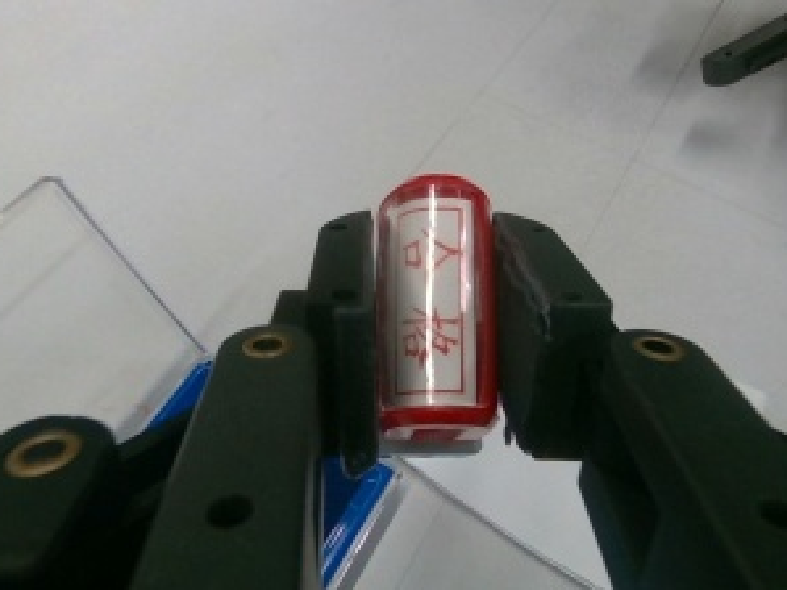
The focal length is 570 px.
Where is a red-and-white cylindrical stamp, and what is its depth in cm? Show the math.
Position in the image: (435, 309)
Endpoints: (433, 175), (438, 448)
Size in the image = √((438 − 433)² + (448 − 175)²) = 273 px
Real size ≈ 5.1 cm
Distance from the camera = focal length × real size / size in the image = 570 × 5.1 / 273 = 10.6 cm
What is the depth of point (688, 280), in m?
0.261
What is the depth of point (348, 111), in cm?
30.8
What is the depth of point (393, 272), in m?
0.106
